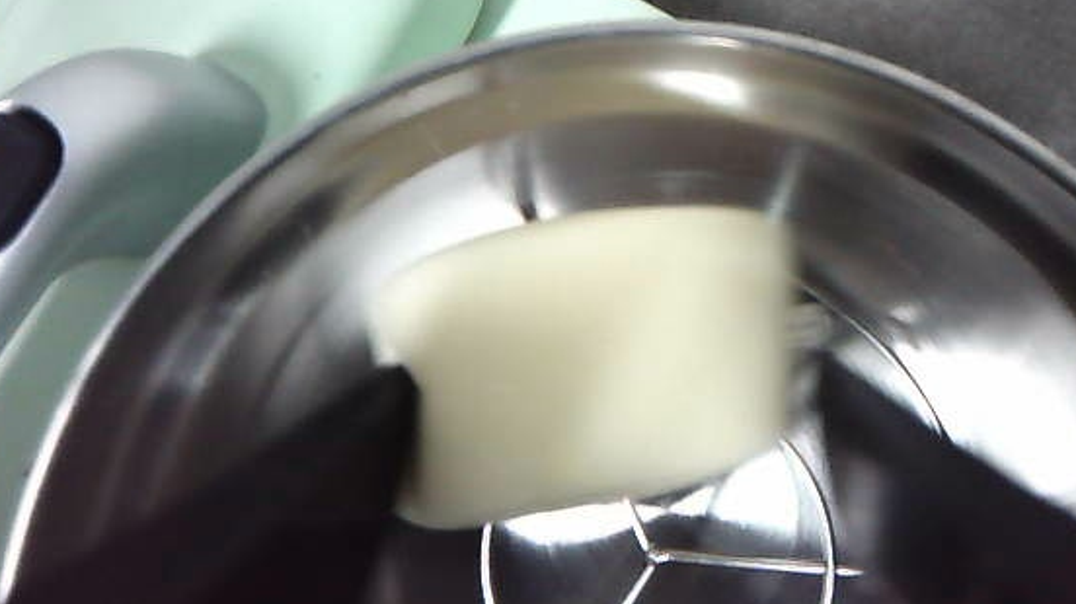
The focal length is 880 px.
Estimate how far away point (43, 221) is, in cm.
12.9
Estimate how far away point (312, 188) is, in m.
0.11
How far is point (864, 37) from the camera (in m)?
0.25
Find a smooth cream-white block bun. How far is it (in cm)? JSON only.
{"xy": [589, 355], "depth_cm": 12.2}
